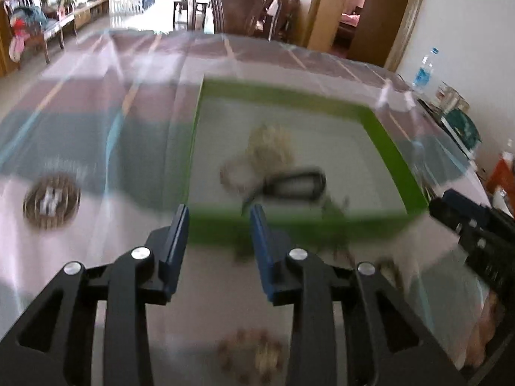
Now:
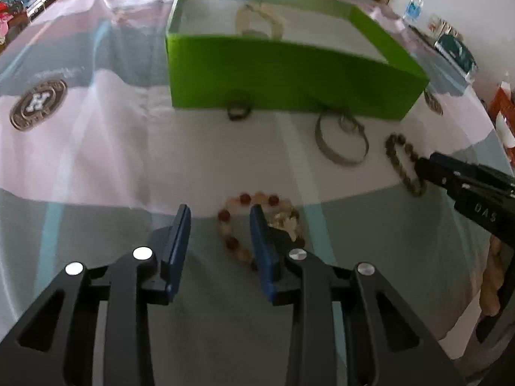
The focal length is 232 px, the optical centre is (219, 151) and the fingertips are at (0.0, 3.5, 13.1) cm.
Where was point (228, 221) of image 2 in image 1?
[225, 352]
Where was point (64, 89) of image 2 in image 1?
[77, 198]
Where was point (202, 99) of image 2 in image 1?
[209, 237]
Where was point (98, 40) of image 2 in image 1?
[110, 137]
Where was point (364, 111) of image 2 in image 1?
[360, 235]
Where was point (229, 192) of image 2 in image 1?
[228, 329]
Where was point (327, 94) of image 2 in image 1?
[327, 228]
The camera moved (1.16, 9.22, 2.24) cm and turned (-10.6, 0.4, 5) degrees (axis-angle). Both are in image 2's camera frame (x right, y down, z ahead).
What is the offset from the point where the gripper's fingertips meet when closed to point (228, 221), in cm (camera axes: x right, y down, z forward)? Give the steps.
In image 1: (225, 352)
Lens distortion: too large to triangulate
Depth ≈ 14.8 cm
Right of the camera = (x - centre x) * depth / focal length = (228 - 219) * 14.8 / 232 = 0.6 cm
Down from the camera = (y - centre y) * depth / focal length = (221 - 151) * 14.8 / 232 = 4.5 cm
From the fingertips = (right, down, depth) - fingertips = (0.6, 4.5, 14.8) - (0.0, 3.5, 13.1) = (0.6, 1.0, 1.7) cm
Is that point where the fingertips would close? maybe
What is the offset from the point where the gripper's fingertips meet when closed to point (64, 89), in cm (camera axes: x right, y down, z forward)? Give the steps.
In image 1: (77, 198)
Lens distortion: too large to triangulate
Depth ≈ 21.4 cm
Right of the camera ≈ -17.7 cm
Down from the camera ≈ -7.1 cm
From the fingertips = (right, down, depth) - fingertips = (-17.7, -7.1, 21.4) - (0.0, 3.5, 13.1) = (-17.7, -10.6, 8.3) cm
Is that point where the fingertips would close? no
